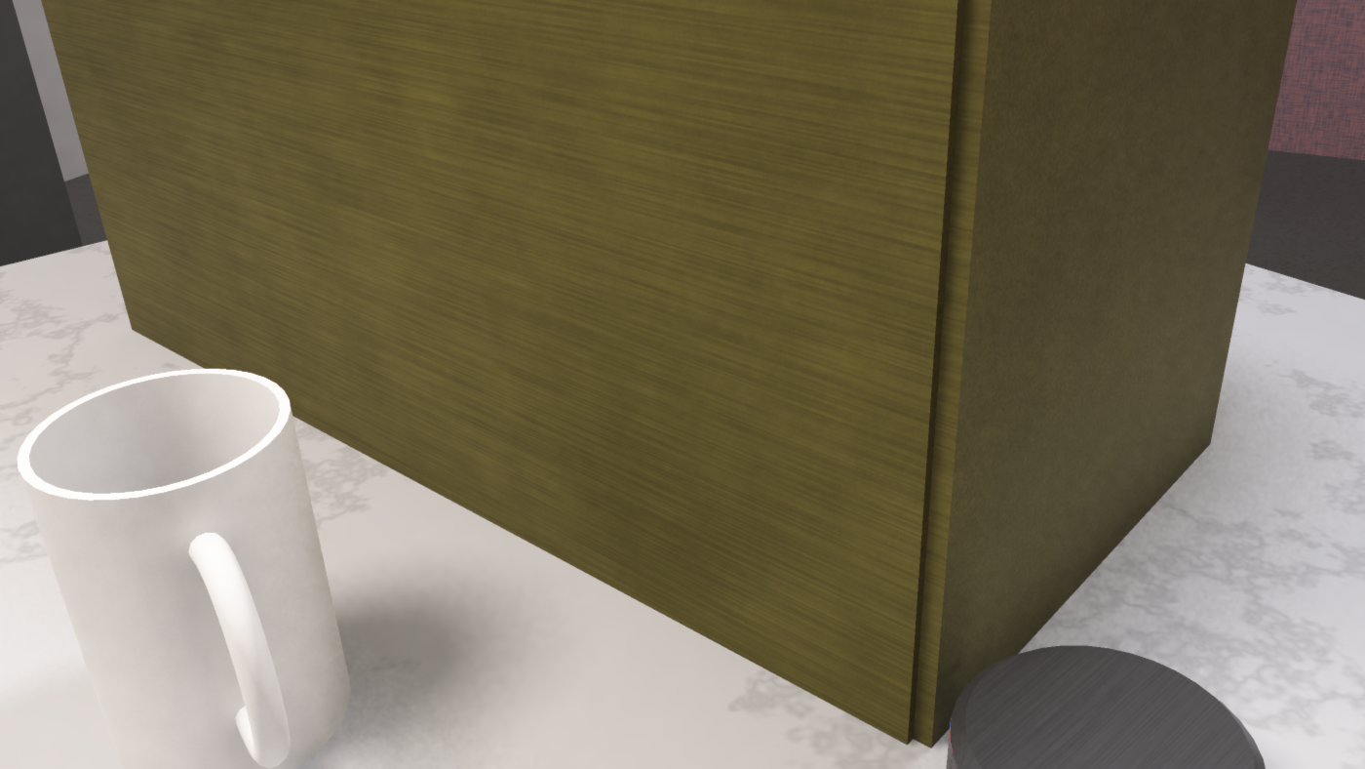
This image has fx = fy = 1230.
From where this photo was taken, how far away is the mug at (161, 559)? A rough figure will do. Reply in plain English.
Answer: The distance from the camera to the mug at (161, 559) comes out to 34 cm.
So how far away from us is the spot at pixel (97, 32) in this picture? A rough figure will do. Reply in plain English.
Answer: In camera coordinates, the spot at pixel (97, 32) has a depth of 58 cm.
From the camera, how far is the spot at pixel (865, 242)? A rough figure will do. Reply in plain English.
Answer: The distance from the camera to the spot at pixel (865, 242) comes out to 33 cm.
the depth at the spot at pixel (1070, 747)? A rough figure will do. Reply in plain English.
Answer: The depth at the spot at pixel (1070, 747) is 34 cm.
distance camera the spot at pixel (743, 633)
A rough figure will do. Reply in plain English.
Answer: In this image, the depth of the spot at pixel (743, 633) is roughly 43 cm.
Work out how far the spot at pixel (322, 529) is from the camera's viewpoint. A rough figure will do. Reply in plain English.
Answer: In camera coordinates, the spot at pixel (322, 529) has a depth of 51 cm.
